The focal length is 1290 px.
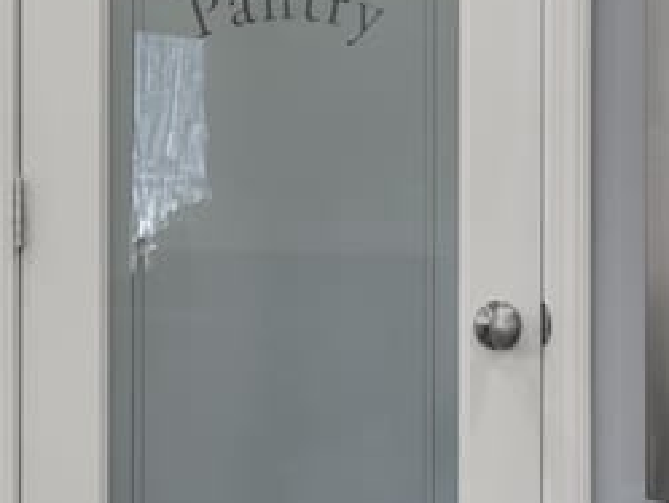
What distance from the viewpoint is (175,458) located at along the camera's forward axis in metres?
1.83

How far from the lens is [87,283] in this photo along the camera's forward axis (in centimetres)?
185

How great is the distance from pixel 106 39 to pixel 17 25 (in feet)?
0.48

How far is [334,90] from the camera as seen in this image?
176 centimetres

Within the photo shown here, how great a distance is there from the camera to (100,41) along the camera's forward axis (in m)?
1.84

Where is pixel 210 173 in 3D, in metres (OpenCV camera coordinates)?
(-0.18, -0.11, 1.81)

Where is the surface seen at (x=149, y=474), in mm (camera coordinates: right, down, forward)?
(-267, 321, 1841)

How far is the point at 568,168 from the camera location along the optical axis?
5.33 ft

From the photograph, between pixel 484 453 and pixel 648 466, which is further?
pixel 484 453

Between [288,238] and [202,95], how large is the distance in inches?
9.4

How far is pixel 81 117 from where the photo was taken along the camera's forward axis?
6.08 feet

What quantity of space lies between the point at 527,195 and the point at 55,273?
70 cm

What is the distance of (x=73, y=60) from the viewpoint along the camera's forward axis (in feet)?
6.08

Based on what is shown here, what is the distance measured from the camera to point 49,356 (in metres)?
1.87

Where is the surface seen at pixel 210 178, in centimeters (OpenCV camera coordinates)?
(-18, -10, 181)

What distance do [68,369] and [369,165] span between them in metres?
0.54

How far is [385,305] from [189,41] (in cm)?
47

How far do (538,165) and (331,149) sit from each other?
29 cm

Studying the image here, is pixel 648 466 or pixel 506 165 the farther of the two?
pixel 506 165

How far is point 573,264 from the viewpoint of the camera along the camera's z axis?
1.62 metres
